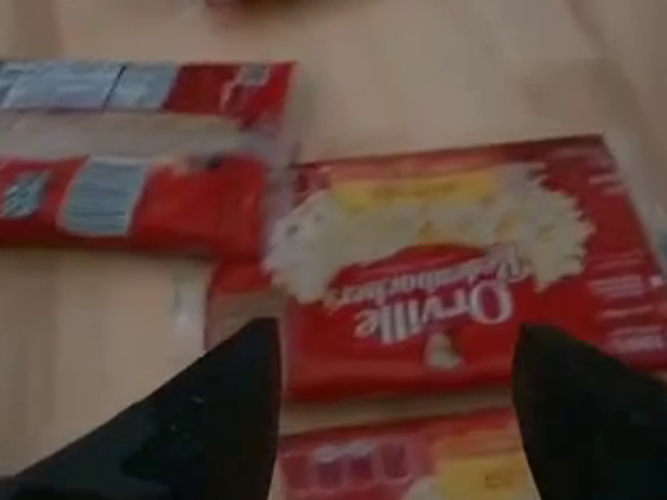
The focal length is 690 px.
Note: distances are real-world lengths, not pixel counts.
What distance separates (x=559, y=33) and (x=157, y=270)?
213 mm

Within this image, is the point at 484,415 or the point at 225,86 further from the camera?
the point at 225,86

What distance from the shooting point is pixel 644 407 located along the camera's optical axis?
0.074m

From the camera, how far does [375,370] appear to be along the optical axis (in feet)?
0.730

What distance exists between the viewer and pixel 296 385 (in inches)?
8.80

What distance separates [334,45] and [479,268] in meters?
0.143

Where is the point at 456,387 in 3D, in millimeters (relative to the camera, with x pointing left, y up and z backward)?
(-40, -44, -223)

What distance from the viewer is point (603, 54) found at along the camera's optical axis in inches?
12.33

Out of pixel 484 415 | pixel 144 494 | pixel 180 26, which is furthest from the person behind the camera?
pixel 180 26

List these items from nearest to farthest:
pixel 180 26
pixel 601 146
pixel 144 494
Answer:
1. pixel 144 494
2. pixel 601 146
3. pixel 180 26

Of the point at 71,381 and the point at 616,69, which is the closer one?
the point at 71,381

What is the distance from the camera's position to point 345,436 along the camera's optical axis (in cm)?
21.9

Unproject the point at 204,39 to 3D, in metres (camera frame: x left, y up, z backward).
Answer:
(0.063, 0.102, -0.335)

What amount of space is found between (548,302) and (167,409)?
18.2cm

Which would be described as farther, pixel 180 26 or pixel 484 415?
pixel 180 26

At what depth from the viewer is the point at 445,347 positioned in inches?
8.87

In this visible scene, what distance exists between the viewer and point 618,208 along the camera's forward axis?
253 mm

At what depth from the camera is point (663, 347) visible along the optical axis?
21.9cm

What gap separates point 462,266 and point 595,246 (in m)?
0.048

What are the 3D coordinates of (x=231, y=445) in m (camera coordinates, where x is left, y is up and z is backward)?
(0.011, -0.021, -0.074)

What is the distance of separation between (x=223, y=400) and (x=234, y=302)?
16.9 cm

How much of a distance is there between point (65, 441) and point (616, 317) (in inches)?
7.43

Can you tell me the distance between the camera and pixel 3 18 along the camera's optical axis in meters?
0.353
